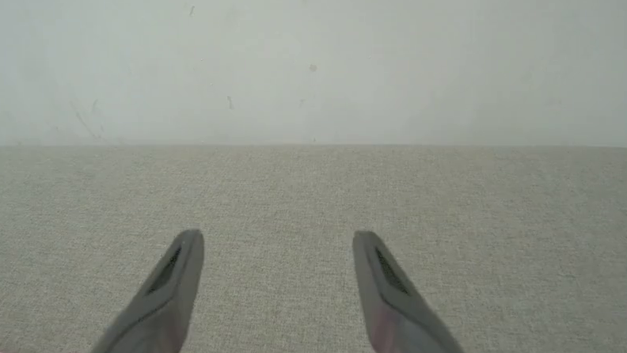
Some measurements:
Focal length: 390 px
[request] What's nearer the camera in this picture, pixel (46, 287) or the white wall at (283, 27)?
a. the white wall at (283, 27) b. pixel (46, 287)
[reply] b
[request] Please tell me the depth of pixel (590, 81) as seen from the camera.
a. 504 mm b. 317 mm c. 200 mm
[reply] a
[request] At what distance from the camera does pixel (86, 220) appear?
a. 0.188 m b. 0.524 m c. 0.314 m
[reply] c
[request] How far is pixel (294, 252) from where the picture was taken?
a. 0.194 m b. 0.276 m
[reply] b
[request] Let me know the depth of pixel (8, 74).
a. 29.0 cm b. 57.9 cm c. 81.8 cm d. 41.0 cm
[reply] b
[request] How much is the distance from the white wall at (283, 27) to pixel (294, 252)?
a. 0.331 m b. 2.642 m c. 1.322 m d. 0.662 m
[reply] a
